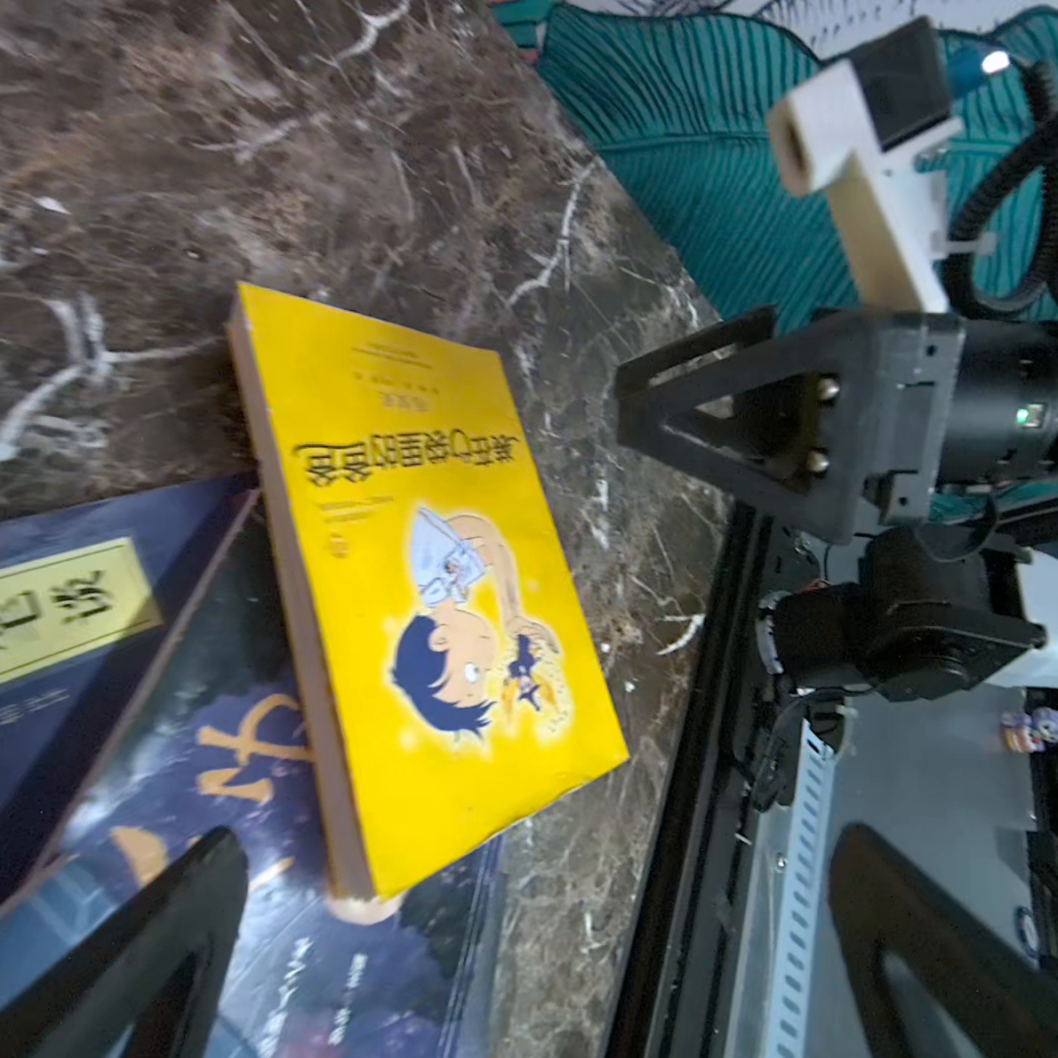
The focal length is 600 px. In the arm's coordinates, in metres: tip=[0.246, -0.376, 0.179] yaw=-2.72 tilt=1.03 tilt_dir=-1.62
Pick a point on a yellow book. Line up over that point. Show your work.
Yellow book: at (457, 709)
Where the gripper would land: (278, 829)
Error right in the image: about 0.057 m
Error up in the image: about 0.038 m
Image right, in the arm's axes = (cos(yaw), sin(yaw)) = (cos(-2.72), sin(-2.72)) = (-0.912, -0.409)
Image up, in the arm's axes = (-sin(yaw), cos(yaw)) = (0.409, -0.912)
Move = error right * image right + error up * image up = 0.057 * (-0.912, -0.409) + 0.038 * (0.409, -0.912) = (-0.036, -0.058) m
New position = tip + move = (0.246, -0.376) + (-0.036, -0.058) = (0.210, -0.434) m
Length of the move = sqrt((-0.036)^2 + (-0.058)^2) = 0.068 m
Already lined up (within 0.02 m)? 0.068 >= 0.02, so no
